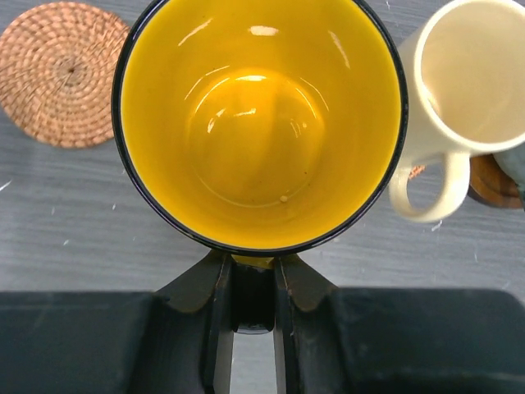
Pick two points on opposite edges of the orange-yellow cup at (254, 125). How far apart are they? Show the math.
True size ≈ 8.3 cm
Opposite edges: (121, 125), (399, 125)
Apparent size = 399 − 121 = 278 px
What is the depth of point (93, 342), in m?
0.03
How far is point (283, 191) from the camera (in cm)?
15.4
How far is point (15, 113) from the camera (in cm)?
22.7
